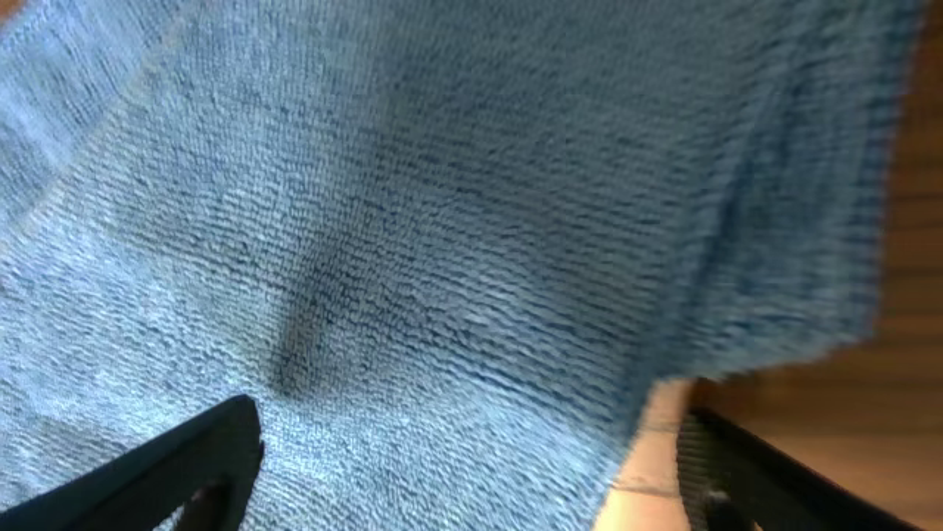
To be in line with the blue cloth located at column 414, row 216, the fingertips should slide 1.1 cm left.
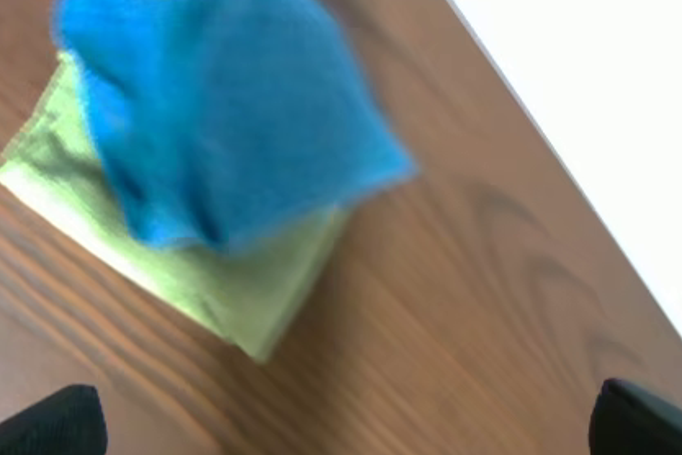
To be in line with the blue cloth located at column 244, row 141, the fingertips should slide 4.9 cm left.
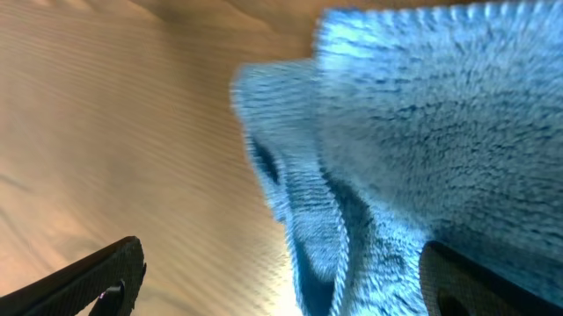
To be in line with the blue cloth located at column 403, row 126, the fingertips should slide 4.8 cm right.
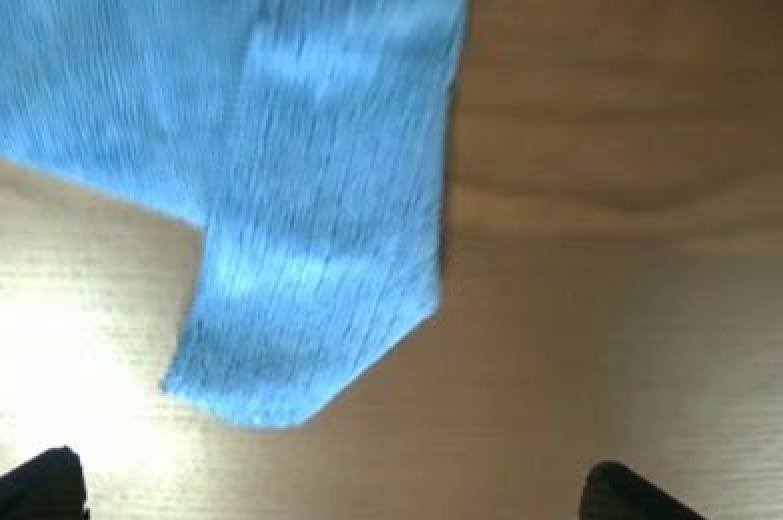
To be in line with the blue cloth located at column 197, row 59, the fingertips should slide 4.7 cm left.
